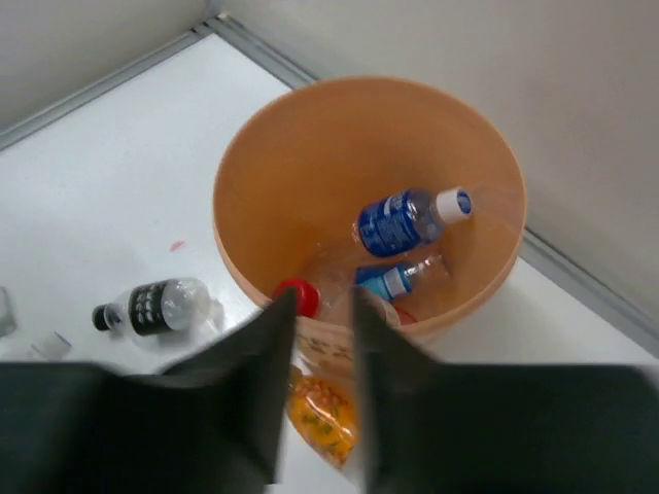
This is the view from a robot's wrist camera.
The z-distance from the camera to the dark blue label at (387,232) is 40.5 cm.
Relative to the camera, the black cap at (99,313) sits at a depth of 47.7 cm.
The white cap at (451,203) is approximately 3.1 cm in width.
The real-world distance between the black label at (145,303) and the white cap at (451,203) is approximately 34.8 cm.
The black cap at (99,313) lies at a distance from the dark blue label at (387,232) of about 35.5 cm.
